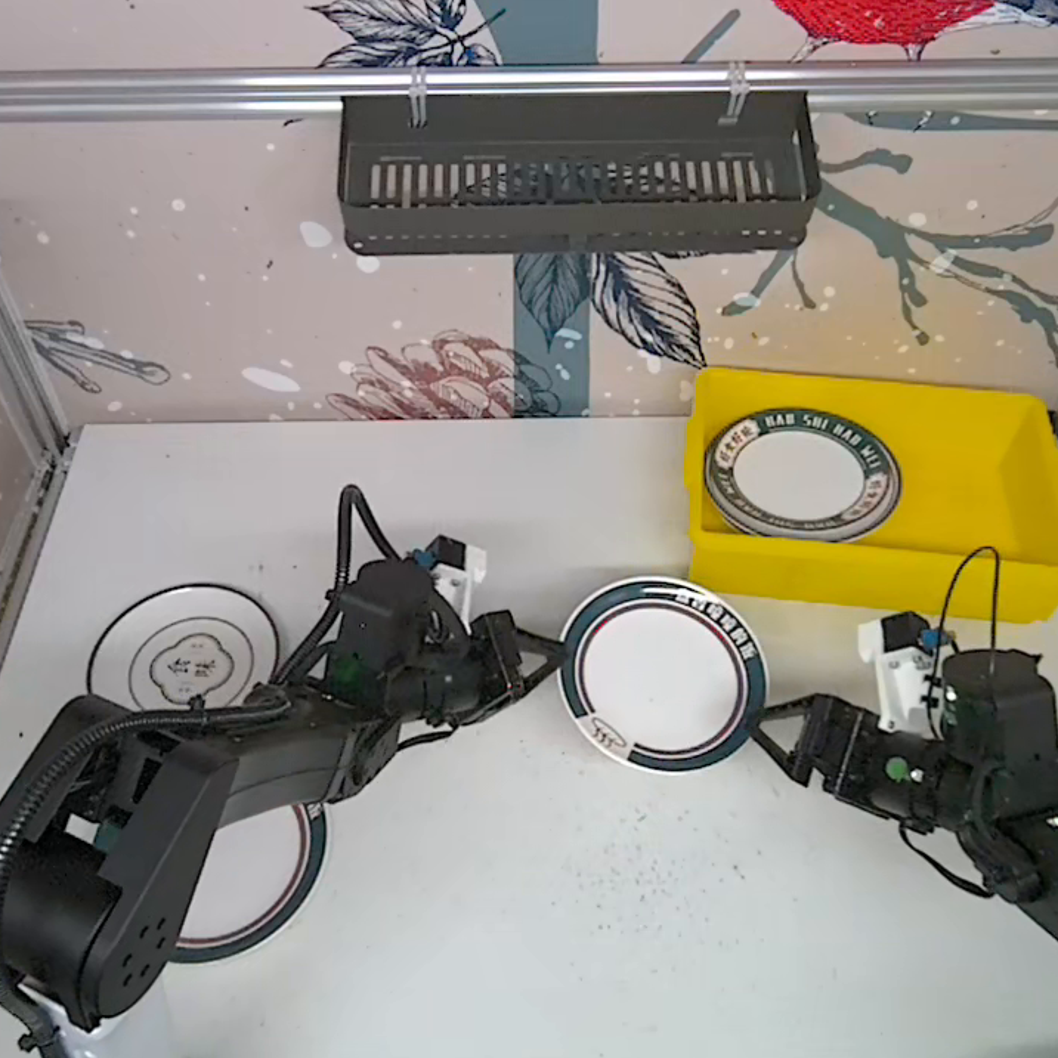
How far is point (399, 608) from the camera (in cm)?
75.4
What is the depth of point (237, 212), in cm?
108.8
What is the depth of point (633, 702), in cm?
91.8
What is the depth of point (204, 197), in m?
1.06
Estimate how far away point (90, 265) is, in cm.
112.8
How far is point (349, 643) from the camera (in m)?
0.76
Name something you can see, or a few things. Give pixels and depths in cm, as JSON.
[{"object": "black hanging wire basket", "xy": [457, 178], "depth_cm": 110.4}]
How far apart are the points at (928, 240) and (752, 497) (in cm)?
32.8
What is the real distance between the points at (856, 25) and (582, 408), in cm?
49.7
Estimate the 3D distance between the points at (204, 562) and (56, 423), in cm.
30.2
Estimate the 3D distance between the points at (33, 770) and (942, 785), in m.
0.56
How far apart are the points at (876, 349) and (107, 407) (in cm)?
90.1
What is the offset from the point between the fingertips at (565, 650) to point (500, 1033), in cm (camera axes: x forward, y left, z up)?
-9.7, 5.5, -28.0
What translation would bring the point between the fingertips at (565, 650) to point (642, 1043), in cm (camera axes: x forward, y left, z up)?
-9.5, -5.4, -28.9
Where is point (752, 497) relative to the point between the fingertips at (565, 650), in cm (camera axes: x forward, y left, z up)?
19.4, -20.5, 13.5
